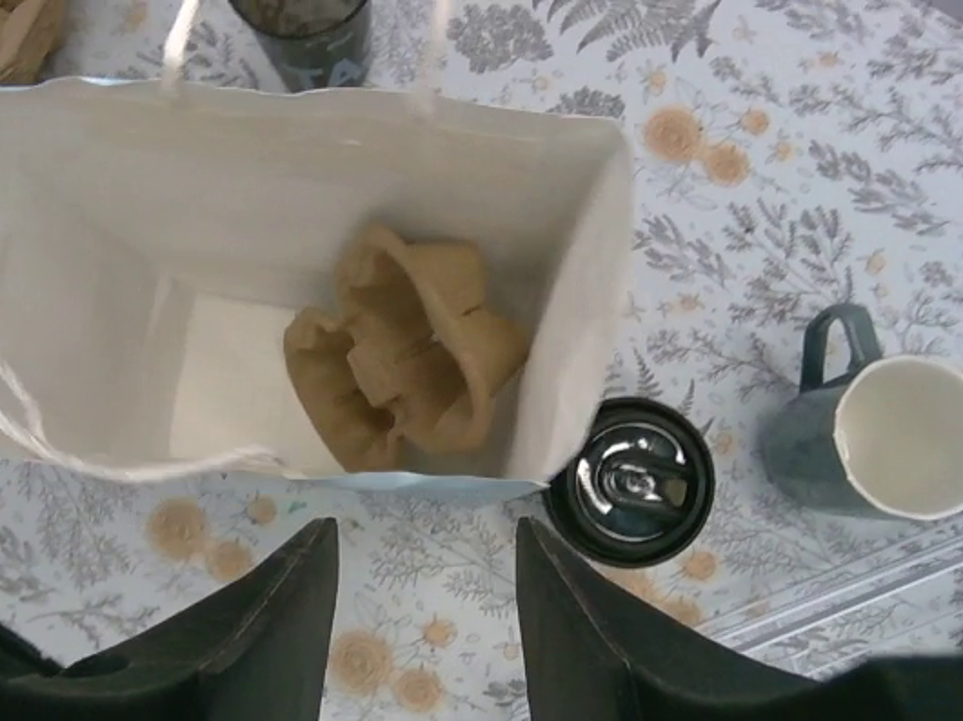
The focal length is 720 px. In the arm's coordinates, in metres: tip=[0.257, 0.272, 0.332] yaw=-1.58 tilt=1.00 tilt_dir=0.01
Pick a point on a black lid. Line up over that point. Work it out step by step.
Black lid: pixel (631, 500)
Where the gripper would land: (447, 536)
Error right in the image ≈ 0.094 m
Error up in the image ≈ 0.018 m
Image right, in the arm's axes = (cos(yaw), sin(yaw)) = (cos(-1.58), sin(-1.58)) = (-0.009, -1.000)
Image up, in the arm's axes = (-sin(yaw), cos(yaw)) = (1.000, -0.009)
Move = error right · image right + error up · image up = 0.094 · (-0.009, -1.000) + 0.018 · (1.000, -0.009) = (0.017, -0.094) m
Goal = tip + move = (0.257, 0.272) + (0.017, -0.094) = (0.274, 0.178) m
Distance to move = √(0.017² + (-0.094)²) = 0.096 m
Already lined up (within 0.02 m)? 0.096 ≥ 0.02, so no
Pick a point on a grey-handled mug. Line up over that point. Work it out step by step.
Grey-handled mug: pixel (893, 436)
Where the gripper would land: (447, 536)
Error right in the image ≈ 0.244 m
Error up in the image ≈ 0.053 m
Image right, in the arm's axes = (cos(yaw), sin(yaw)) = (cos(-1.58), sin(-1.58)) = (-0.009, -1.000)
Image up, in the arm's axes = (-sin(yaw), cos(yaw)) = (1.000, -0.009)
Move = error right · image right + error up · image up = 0.244 · (-0.009, -1.000) + 0.053 · (1.000, -0.009) = (0.051, -0.244) m
Goal = tip + move = (0.257, 0.272) + (0.051, -0.244) = (0.308, 0.028) m
Distance to move = √(0.051² + (-0.244)²) = 0.249 m
Already lined up (within 0.02 m)? 0.249 ≥ 0.02, so no
